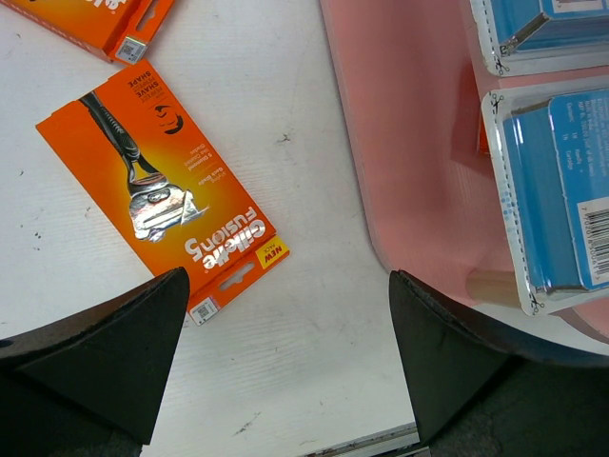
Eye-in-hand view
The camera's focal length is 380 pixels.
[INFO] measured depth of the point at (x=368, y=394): 35.4 centimeters
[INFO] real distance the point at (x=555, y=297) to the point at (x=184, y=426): 29.5 centimeters
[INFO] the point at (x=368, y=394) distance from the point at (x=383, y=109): 26.6 centimeters
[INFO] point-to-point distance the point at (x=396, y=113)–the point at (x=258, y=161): 13.3 centimeters
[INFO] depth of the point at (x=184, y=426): 31.7 centimeters
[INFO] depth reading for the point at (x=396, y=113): 34.1 centimeters
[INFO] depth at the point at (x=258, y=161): 33.8 centimeters
